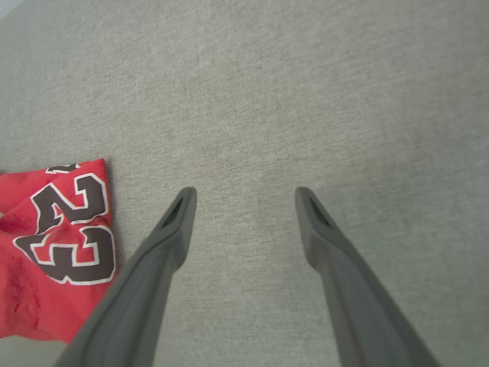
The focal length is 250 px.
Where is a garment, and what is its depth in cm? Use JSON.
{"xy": [16, 268], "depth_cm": 19.8}
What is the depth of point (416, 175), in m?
0.136
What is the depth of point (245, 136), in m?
0.169
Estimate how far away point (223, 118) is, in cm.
17.6
